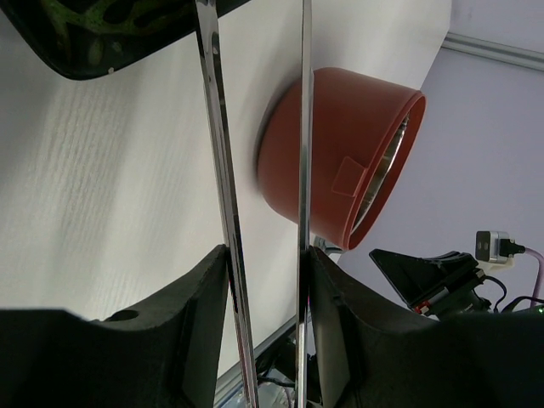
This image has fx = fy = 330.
I want to know how far pixel (x=451, y=62) is from the camera.
About 802 millimeters.
I want to know how far pixel (x=462, y=77) is from the camera.
About 793 millimeters.
I want to know how far pixel (x=322, y=230) is from the camera.
About 263 millimeters.
I want to know how far pixel (x=485, y=272) is from the camera.
About 428 millimeters.
